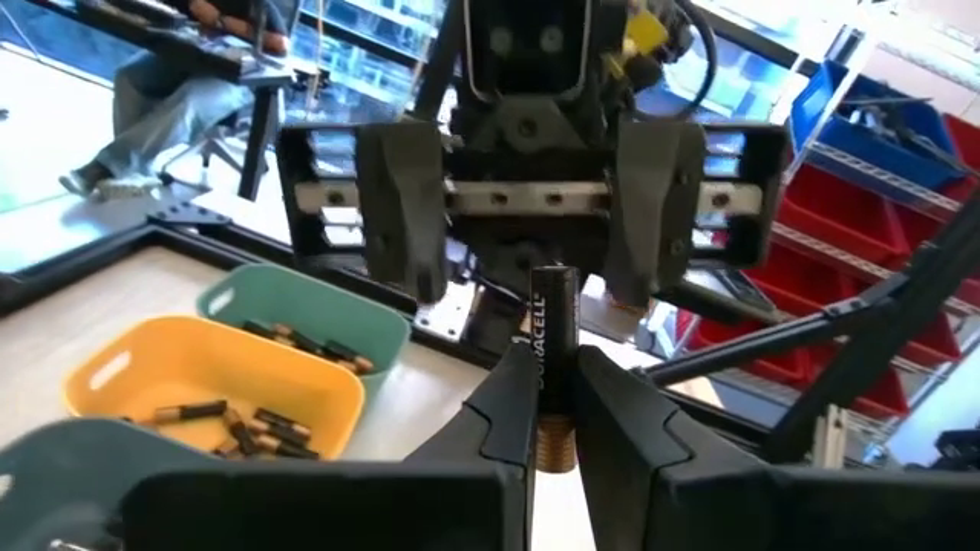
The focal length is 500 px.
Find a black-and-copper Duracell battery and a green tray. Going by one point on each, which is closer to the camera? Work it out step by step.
Black-and-copper Duracell battery: pixel (553, 277), depth ≈ 9.8 cm
Green tray: pixel (267, 293), depth ≈ 44.2 cm
Depths: 9.8 < 44.2
Answer: black-and-copper Duracell battery
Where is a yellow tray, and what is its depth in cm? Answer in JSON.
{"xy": [186, 360], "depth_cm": 35.5}
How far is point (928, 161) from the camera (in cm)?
185.1
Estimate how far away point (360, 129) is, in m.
0.16
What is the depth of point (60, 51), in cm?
263.9
